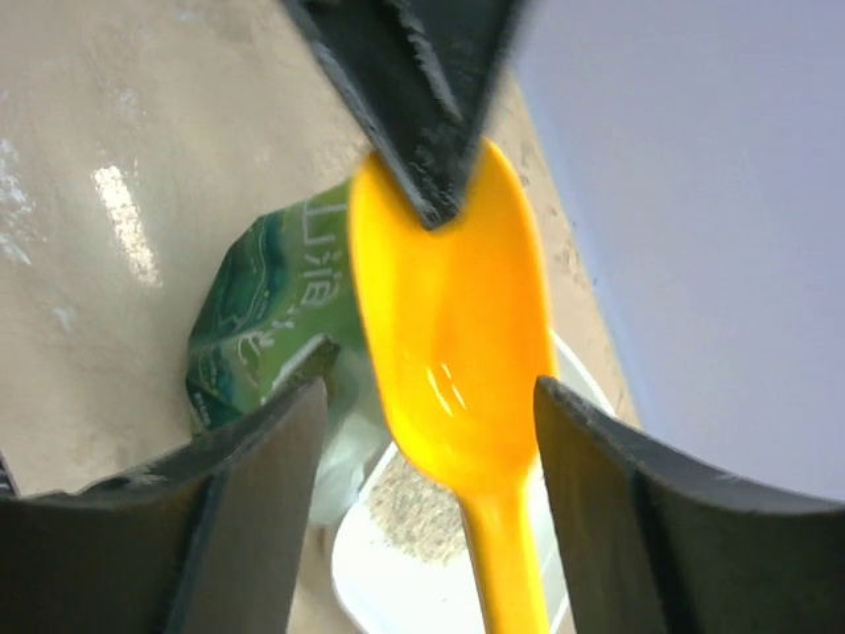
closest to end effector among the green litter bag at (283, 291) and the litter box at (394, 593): green litter bag
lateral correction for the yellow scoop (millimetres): 8 to the right
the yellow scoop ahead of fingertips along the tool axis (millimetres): 38
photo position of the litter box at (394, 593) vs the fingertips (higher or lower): lower
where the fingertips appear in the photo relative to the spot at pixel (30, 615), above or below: above
